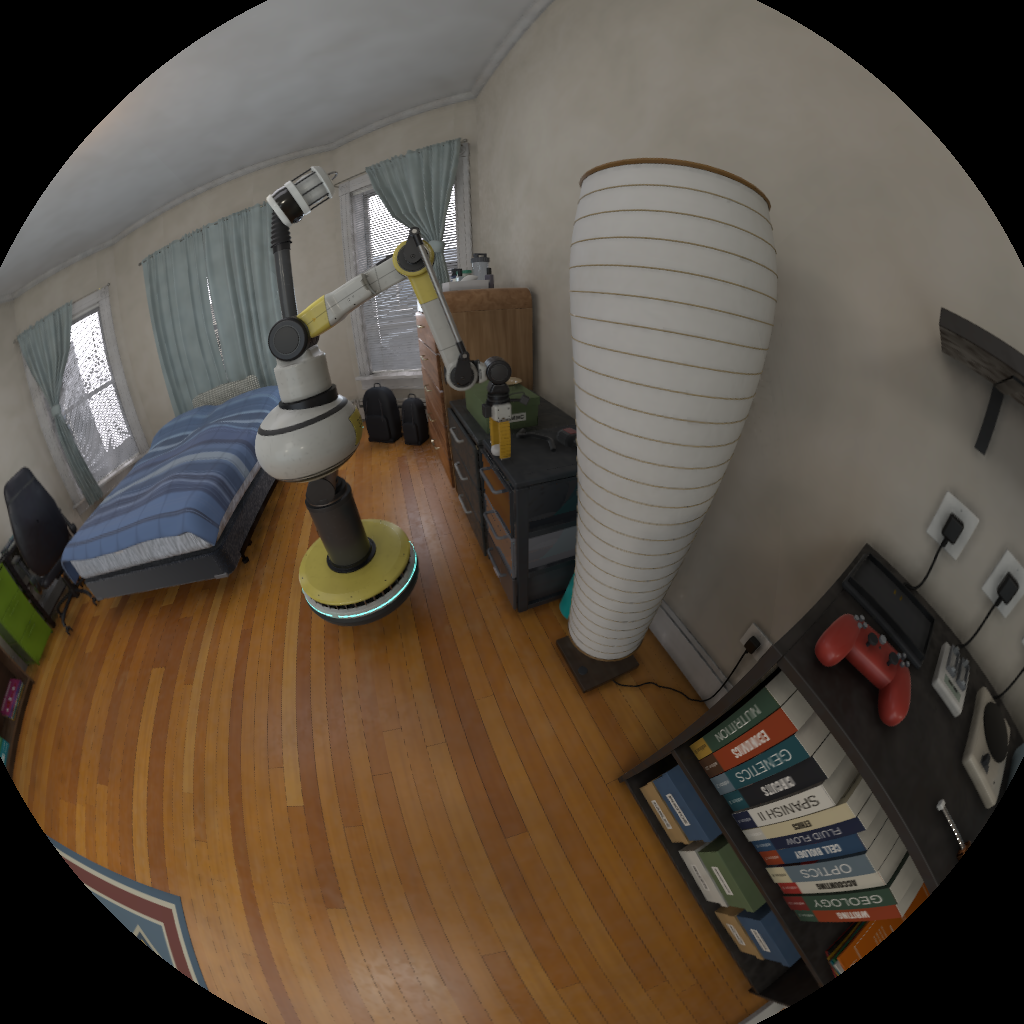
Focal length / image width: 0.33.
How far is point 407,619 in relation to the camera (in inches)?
48.84

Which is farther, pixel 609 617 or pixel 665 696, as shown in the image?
pixel 665 696

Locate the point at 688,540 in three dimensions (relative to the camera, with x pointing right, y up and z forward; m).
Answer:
(0.347, -0.056, 0.610)

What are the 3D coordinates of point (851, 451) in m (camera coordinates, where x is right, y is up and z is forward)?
(0.621, 0.111, 0.398)

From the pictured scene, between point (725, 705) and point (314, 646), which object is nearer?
point (725, 705)

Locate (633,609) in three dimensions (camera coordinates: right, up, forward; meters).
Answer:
(0.279, -0.224, 0.730)

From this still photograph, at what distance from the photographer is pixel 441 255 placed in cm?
184.3

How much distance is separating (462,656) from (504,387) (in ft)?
2.910

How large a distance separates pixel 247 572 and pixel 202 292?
256.7 centimetres

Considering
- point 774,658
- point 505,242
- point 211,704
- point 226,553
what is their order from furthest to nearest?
point 505,242 → point 226,553 → point 211,704 → point 774,658

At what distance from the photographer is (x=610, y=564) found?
2.184ft

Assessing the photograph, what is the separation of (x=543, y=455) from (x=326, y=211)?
299.2cm

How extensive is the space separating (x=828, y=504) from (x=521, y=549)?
2.795 feet

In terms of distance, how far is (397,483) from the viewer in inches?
80.56

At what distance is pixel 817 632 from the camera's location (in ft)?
0.897

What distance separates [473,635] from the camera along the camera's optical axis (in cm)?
118.6

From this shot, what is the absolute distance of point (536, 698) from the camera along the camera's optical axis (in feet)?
3.219

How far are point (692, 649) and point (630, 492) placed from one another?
2.419 ft

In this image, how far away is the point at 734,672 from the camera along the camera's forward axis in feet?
2.562

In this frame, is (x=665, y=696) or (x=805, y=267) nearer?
(x=805, y=267)

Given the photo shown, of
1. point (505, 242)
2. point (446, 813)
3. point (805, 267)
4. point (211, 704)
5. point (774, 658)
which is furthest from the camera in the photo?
point (505, 242)

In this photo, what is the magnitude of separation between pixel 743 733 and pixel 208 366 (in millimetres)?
3887

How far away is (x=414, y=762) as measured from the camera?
0.798m
